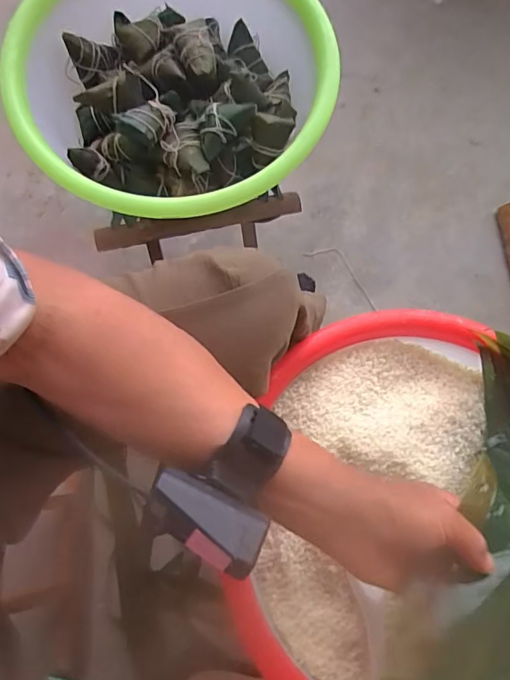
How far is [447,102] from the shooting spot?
98.0cm

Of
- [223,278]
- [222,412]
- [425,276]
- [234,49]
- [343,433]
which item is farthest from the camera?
[425,276]

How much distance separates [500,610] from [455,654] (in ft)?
0.14

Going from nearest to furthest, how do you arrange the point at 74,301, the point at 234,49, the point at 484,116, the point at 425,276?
the point at 74,301 < the point at 234,49 < the point at 425,276 < the point at 484,116

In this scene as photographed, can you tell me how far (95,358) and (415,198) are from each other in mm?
817

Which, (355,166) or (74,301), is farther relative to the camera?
(355,166)

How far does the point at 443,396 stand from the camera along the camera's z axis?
0.49 m

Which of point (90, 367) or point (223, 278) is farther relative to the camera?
point (223, 278)

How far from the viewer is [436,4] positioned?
3.556ft

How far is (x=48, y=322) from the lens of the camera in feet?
0.88

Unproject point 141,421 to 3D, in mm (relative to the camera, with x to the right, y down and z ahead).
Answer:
(-68, 48, 287)

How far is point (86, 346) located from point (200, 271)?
99 mm

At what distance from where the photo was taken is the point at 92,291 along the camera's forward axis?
271 mm

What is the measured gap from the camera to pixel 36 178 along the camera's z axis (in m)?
0.88

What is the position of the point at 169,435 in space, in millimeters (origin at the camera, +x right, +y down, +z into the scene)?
(-51, 56, 290)

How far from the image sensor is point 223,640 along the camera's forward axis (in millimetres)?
717

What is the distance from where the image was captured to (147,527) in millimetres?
769

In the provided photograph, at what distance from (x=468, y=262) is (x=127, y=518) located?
2.461ft

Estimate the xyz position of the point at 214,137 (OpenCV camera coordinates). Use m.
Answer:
(-0.047, -0.232, 0.542)

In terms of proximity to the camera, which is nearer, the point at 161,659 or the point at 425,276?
the point at 161,659

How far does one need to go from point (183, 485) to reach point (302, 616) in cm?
24.0

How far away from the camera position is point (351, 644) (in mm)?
438

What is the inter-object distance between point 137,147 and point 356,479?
0.45 m
